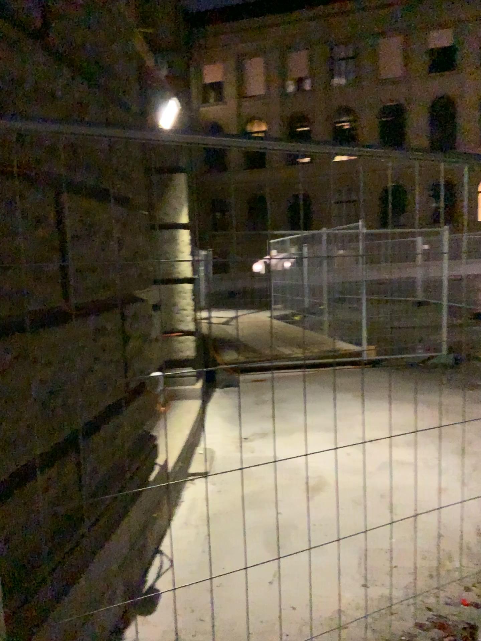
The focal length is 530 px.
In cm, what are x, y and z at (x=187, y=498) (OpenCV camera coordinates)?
(-33, 118, 342)

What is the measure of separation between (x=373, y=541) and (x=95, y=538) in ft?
5.37

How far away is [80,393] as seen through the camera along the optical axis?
2125mm

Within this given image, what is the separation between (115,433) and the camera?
2428mm

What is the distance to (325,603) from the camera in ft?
8.20

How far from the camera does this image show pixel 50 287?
6.47 ft

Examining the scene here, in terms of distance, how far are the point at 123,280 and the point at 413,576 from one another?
6.83 ft

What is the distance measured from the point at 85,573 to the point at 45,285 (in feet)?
3.64

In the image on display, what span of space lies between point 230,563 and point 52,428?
141 cm

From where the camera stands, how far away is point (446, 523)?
3.02 meters

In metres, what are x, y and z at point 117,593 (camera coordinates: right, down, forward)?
(-0.49, 1.13, 2.16)

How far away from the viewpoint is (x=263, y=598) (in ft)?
8.27

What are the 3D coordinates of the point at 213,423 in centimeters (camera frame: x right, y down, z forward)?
(-22, 90, 437)

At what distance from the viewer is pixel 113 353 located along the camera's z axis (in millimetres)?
2521

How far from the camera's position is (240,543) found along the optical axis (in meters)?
2.96

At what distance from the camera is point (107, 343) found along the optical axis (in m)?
2.46
